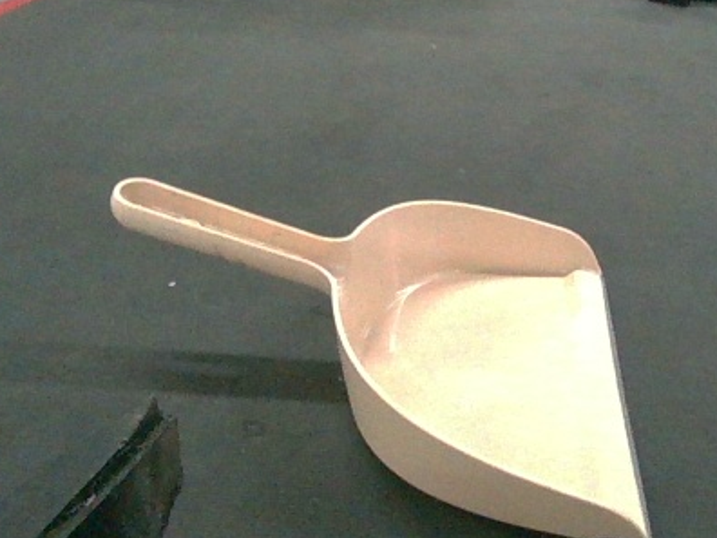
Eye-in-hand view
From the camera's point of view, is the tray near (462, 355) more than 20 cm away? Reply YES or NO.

YES.

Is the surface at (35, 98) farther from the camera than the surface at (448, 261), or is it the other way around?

Probably the surface at (35, 98).

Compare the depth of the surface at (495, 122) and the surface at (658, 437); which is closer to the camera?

The surface at (658, 437), it seems.

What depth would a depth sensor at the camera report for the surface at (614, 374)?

That's 40.5 cm.

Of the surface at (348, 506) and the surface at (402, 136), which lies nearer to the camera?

Should be the surface at (348, 506).

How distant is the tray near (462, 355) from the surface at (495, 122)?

Best guess: 41.8 cm.

